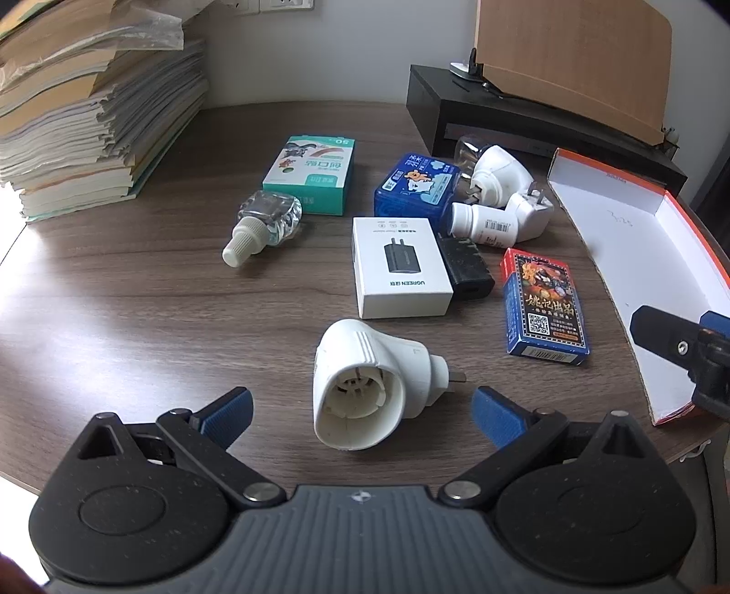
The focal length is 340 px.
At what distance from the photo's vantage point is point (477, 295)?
0.778 feet

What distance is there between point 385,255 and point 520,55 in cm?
37.2

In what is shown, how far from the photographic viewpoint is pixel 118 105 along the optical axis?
0.223 metres

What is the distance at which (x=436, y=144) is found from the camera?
0.360m

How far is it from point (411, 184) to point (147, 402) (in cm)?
25.6

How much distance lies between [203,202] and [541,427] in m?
0.328

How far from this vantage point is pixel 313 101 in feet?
1.576

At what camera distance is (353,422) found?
0.147 m

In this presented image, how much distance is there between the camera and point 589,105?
34.5cm

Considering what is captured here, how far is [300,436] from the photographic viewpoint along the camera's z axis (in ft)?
0.570

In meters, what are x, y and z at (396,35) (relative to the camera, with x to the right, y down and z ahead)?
(0.052, -0.436, 0.405)

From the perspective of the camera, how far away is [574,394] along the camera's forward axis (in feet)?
0.643

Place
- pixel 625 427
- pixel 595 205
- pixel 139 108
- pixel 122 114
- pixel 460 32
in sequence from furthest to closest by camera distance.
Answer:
pixel 460 32 → pixel 595 205 → pixel 139 108 → pixel 122 114 → pixel 625 427

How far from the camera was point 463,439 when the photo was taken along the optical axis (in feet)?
0.578

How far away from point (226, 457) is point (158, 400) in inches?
5.57

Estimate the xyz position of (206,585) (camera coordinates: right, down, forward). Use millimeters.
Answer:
(-23, 40, 34)

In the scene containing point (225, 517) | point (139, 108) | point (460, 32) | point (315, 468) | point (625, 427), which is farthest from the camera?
point (460, 32)

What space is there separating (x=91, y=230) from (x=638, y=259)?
0.608 metres

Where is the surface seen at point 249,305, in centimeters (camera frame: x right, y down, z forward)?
(-7.8, -0.5, 22.4)

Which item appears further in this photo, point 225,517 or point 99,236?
point 99,236

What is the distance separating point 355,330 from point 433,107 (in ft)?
1.061

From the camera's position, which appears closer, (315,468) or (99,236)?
(315,468)

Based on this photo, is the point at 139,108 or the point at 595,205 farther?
the point at 595,205
